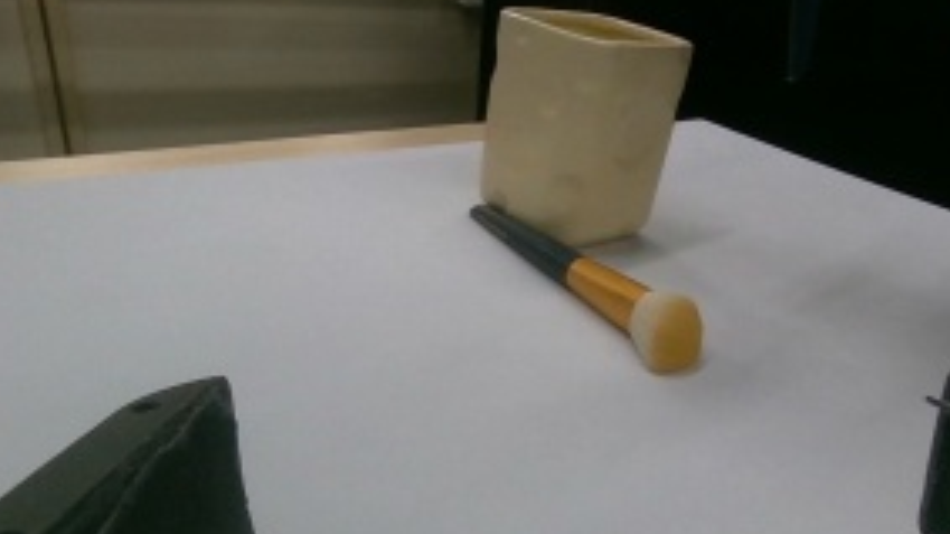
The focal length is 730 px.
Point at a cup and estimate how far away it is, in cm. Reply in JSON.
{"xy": [592, 68], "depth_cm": 34.1}
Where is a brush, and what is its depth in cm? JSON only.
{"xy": [656, 314], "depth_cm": 30.4}
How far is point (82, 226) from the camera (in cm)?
34.0
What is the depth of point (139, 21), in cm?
131.8
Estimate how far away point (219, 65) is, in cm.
144.0
